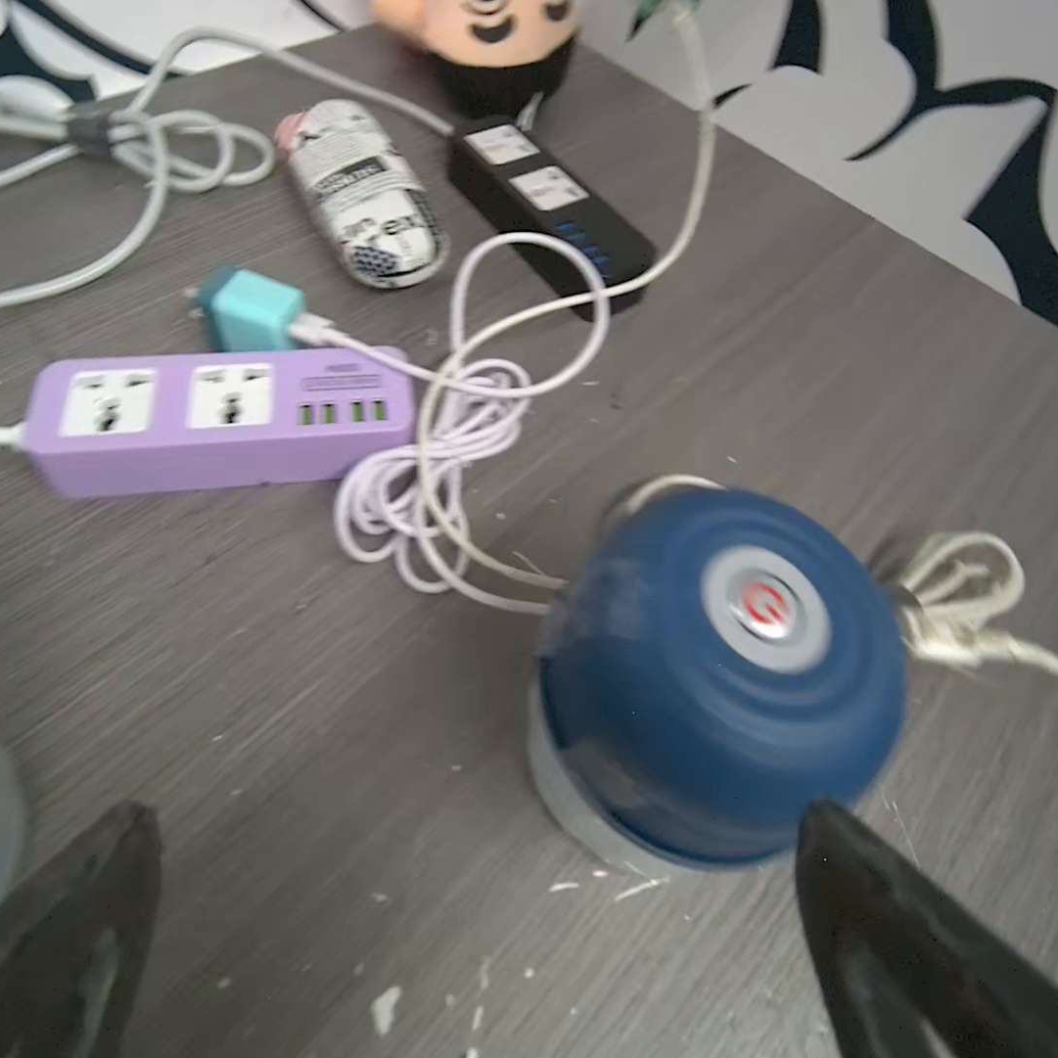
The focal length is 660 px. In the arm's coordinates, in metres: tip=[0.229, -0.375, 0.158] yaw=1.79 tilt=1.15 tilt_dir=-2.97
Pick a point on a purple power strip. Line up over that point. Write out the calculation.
Purple power strip: at (271, 417)
Going straight down, the gripper lands at: (416, 944)
Offset right in the picture: about -0.070 m
Offset up in the picture: about 0.171 m
Picture right, in the arm's axes = (cos(yaw), sin(yaw)) = (cos(1.79), sin(1.79)) = (-0.217, 0.976)
Picture up, in the arm's axes = (-sin(yaw), cos(yaw)) = (-0.976, -0.217)
Move = offset right * picture right + offset up * picture up = -0.070 * (-0.217, 0.976) + 0.171 * (-0.976, -0.217) = (-0.152, -0.105) m
Target = tip + move = (0.229, -0.375) + (-0.152, -0.105) = (0.077, -0.480) m
Length of the move = sqrt((-0.152)^2 + (-0.105)^2) = 0.185 m
Lined up before the move (within 0.02 m)? 0.185 >= 0.02, so no
